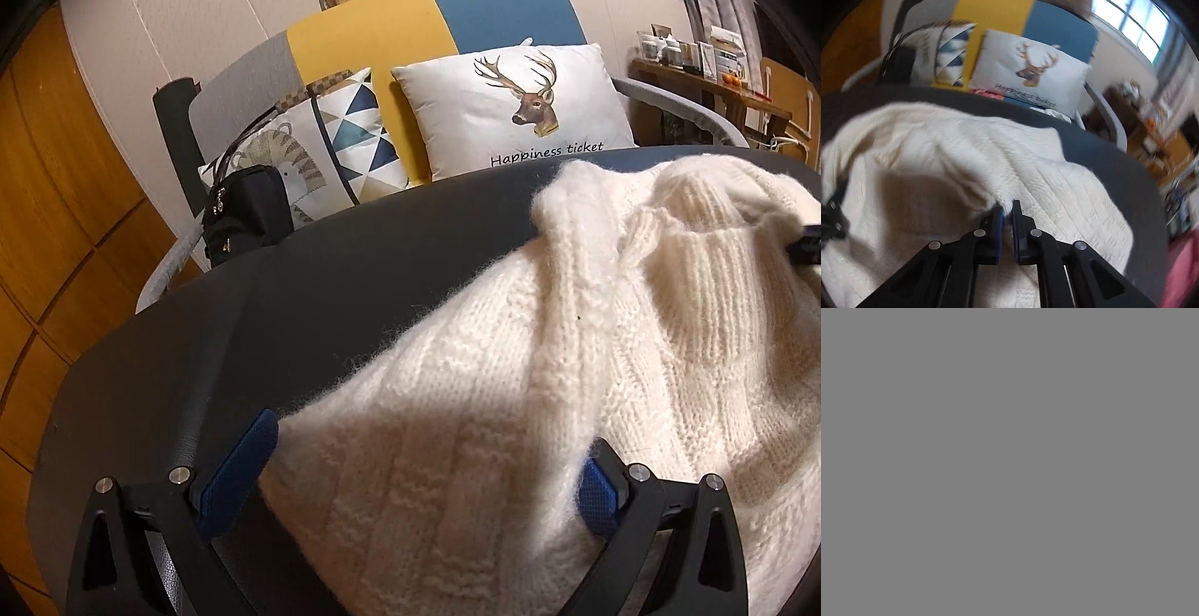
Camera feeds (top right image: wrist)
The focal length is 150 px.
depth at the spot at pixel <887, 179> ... 0.11 m.
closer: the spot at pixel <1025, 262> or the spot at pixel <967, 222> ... The spot at pixel <1025, 262>.
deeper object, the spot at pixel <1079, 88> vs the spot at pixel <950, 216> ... The spot at pixel <1079, 88>.
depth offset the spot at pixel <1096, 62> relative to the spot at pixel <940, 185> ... 0.58 m.
